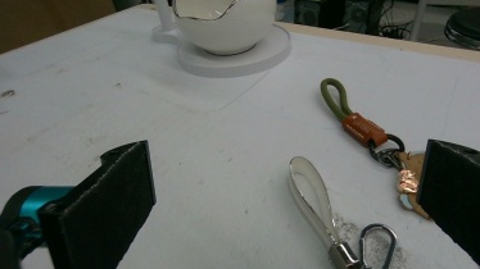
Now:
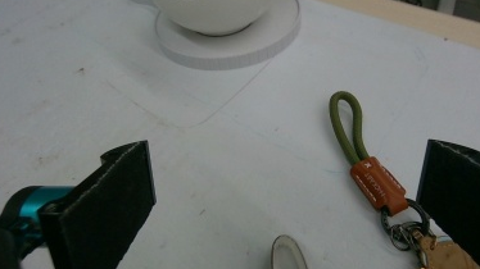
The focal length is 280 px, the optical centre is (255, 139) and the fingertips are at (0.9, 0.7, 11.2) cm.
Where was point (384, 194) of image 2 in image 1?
[368, 131]
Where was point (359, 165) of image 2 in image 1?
[347, 118]
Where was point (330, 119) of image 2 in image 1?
[322, 95]
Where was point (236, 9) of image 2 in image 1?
[244, 30]
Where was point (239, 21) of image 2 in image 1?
[246, 40]
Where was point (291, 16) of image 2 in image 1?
[284, 40]
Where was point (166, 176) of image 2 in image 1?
[197, 141]
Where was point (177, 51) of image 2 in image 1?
[198, 65]
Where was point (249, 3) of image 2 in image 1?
[253, 28]
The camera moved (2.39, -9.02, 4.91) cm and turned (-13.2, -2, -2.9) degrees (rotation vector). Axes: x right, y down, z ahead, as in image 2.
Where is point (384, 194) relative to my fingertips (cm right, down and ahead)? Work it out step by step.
Same point in image 1: (368, 131)
Lens distortion: small
Corrected for the turn = (368, 131) rotated by (13.2, 2, 2.9) degrees = (385, 71)
Parallax in y = 71 - 194 = -123 px
Pixels from centre = 71 - 139 = -68 px
Depth = (focal length * move down - pixels from centre * move ahead) / parallax = (280 * (-9.02) - (-68) * 4.91) / (-123) = (-2525.6 - (-333.88)) / (-123) = -2191.72 / (-123) = 17.8 cm
Right of the camera = (x - centre x) * depth / focal length = (384 - 255) * 17.8 / 280 = 8.2 cm
Down from the camera = (y - centre y) * depth / focal length = (194 - 139) * 17.8 / 280 = 3.5 cm
From the fingertips = (right, down, depth) - fingertips = (8.2, 3.5, 17.8) - (0.9, 0.7, 11.2) = (7.3, 2.8, 6.6) cm
Between the fingers? no
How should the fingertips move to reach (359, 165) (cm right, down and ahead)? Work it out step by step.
Same point in image 1: (347, 118)
Lens distortion: small
Corrected for the turn = (347, 118) rotated by (13.2, 2, 2.9) degrees = (365, 55)
Parallax in y = 55 - 165 = -110 px
Pixels from centre = 55 - 139 = -84 px
Depth = (focal length * move down - pixels from centre * move ahead) / parallax = (280 * (-9.02) - (-84) * 4.91) / (-110) = (-2525.6 - (-412.44)) / (-110) = -2113.16 / (-110) = 19.2 cm
Right of the camera = (x - centre x) * depth / focal length = (359 - 255) * 19.2 / 280 = 7.1 cm
Down from the camera = (y - centre y) * depth / focal length = (165 - 139) * 19.2 / 280 = 1.8 cm
From the fingertips = (right, down, depth) - fingertips = (7.1, 1.8, 19.2) - (0.9, 0.7, 11.2) = (6.2, 1.1, 8.0) cm
Between the fingers? no
